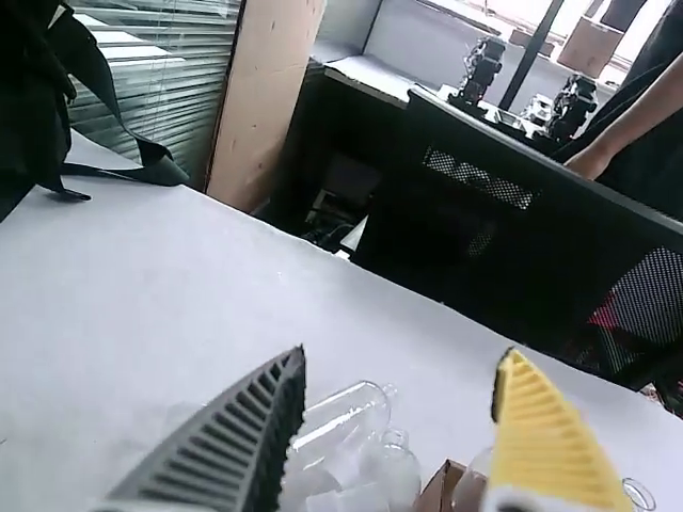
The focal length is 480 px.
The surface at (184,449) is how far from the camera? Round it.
Around 8 centimetres.
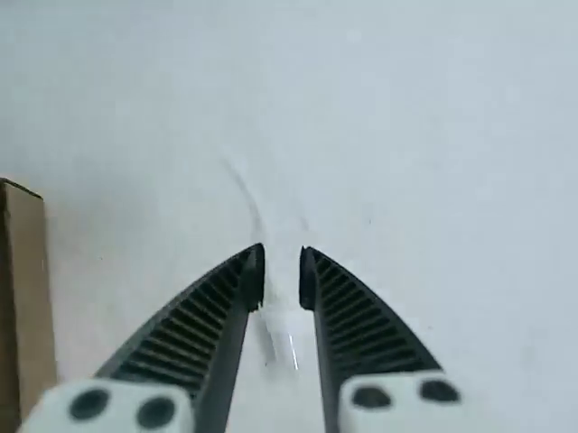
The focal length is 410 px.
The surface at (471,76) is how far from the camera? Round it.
Around 33 centimetres.
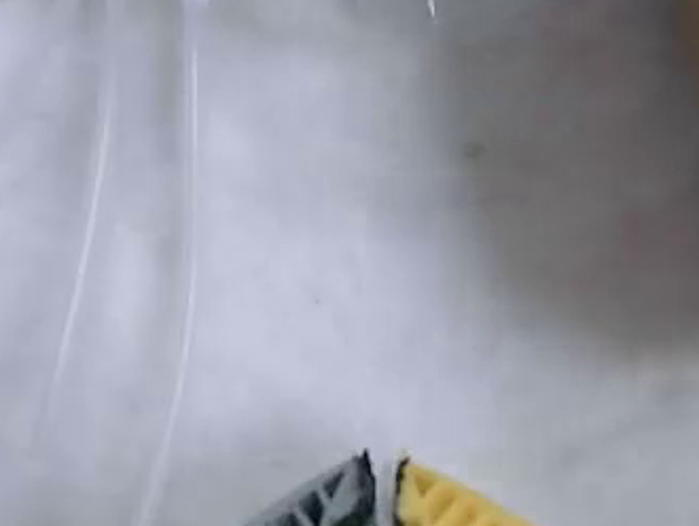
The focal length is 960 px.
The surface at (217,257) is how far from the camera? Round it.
Around 15 centimetres.
